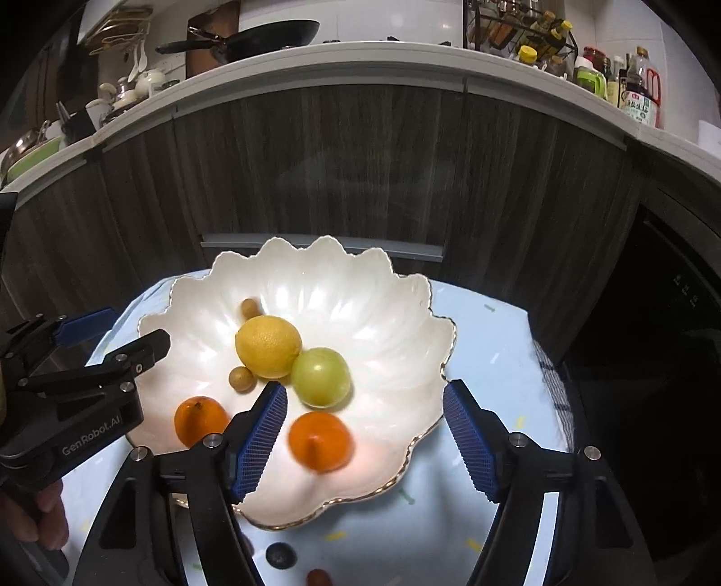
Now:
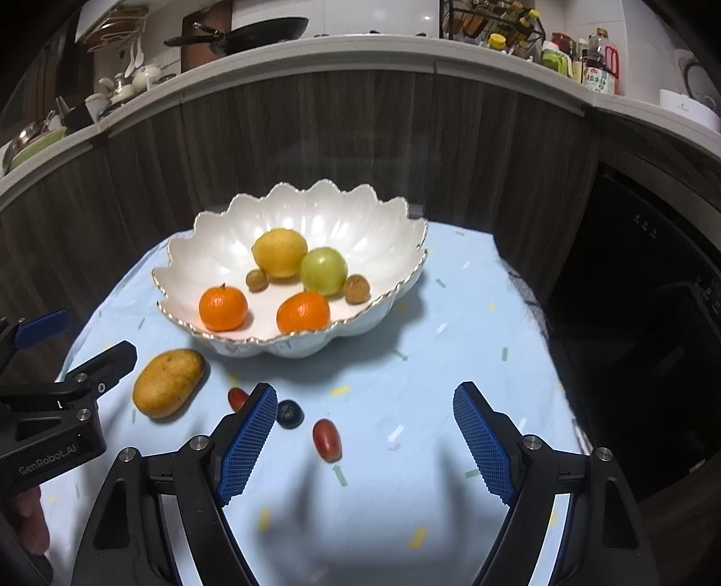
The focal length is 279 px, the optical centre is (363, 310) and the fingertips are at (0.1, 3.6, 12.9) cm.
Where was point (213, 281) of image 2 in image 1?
[192, 379]
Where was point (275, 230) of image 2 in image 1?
[261, 318]
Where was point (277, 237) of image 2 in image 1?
[264, 334]
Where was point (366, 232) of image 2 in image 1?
[375, 315]
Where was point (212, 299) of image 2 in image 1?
[188, 415]
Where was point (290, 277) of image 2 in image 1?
[280, 378]
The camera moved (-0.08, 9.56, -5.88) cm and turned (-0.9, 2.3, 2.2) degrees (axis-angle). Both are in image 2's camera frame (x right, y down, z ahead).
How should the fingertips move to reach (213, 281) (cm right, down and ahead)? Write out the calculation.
Same point in image 1: (192, 379)
Lens distortion: too large to triangulate
Depth ≈ 29.2 cm
Right of the camera ≈ -17.6 cm
Down from the camera ≈ -3.3 cm
From the fingertips = (right, down, depth) - fingertips = (-17.6, -3.3, 29.2) - (0.1, 3.6, 12.9) = (-17.7, -6.9, 16.3) cm
Would closing now pinch that exact spot? no
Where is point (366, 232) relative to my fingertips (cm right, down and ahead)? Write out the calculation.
Same point in image 1: (375, 315)
Lens distortion: small
With the camera's turn undone = (375, 315) rotated by (0.9, -2.3, -2.2) degrees = (364, 310)
Parallax in y = 310 - 232 = 78 px
Pixels from centre = 310 - 310 = 0 px
Depth = (focal length × move down - pixels from centre × move ahead) / parallax = (279 × 9.56 - 0 × (-5.88)) / 78 = (2667.24 - 0) / 78 = 2667.24 / 78 = 34.2 cm
Right of the camera ≈ 0.3 cm
Down from the camera ≈ -9.8 cm
From the fingertips = (right, down, depth) - fingertips = (0.3, -9.8, 34.2) - (0.1, 3.6, 12.9) = (0.2, -13.4, 21.3) cm
Would closing now pinch that exact spot? no
